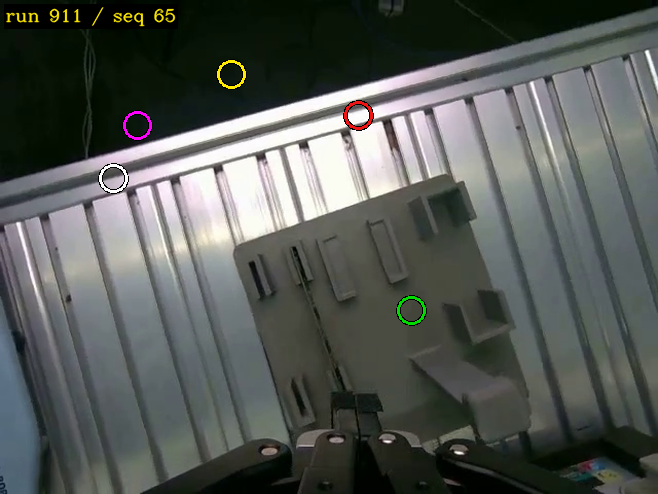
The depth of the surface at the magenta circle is 1170 mm.
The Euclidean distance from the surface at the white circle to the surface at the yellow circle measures 942 mm.
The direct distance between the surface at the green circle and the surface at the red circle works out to 181 mm.
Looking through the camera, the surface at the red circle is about 370 mm away.
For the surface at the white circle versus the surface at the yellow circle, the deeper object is the surface at the yellow circle.
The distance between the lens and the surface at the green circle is 357 mm.
